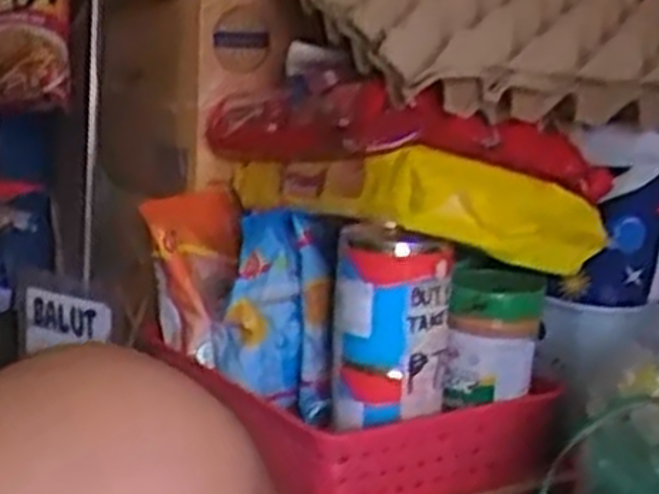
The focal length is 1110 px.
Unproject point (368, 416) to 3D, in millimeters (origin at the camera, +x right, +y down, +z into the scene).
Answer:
(26, 111, 729)

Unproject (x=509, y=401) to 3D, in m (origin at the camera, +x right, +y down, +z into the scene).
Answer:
(0.118, 0.102, 0.740)

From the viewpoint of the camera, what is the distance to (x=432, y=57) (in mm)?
645

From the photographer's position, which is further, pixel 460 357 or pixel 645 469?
pixel 460 357

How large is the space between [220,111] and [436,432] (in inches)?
12.55

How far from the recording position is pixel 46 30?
3.352ft

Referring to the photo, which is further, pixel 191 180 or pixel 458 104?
pixel 191 180

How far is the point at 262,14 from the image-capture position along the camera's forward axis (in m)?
0.90

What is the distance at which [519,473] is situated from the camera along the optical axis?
731 millimetres

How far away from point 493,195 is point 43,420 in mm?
433

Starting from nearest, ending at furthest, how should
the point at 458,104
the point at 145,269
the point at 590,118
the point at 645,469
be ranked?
the point at 645,469
the point at 458,104
the point at 590,118
the point at 145,269

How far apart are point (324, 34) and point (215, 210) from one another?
20.7 centimetres

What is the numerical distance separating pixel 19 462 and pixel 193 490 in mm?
60

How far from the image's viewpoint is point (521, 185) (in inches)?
29.00

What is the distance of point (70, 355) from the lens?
386 mm

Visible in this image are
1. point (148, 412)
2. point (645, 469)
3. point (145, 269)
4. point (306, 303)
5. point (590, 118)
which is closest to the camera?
point (148, 412)

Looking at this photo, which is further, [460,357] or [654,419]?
[460,357]

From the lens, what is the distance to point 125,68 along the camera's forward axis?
0.97 metres

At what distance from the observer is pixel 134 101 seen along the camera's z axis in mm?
959

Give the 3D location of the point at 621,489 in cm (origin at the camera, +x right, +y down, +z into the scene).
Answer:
(15.5, 12.9, 60.0)

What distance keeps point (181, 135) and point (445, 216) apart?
0.881 ft

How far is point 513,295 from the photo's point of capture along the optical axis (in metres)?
0.74

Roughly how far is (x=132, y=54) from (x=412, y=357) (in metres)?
0.41
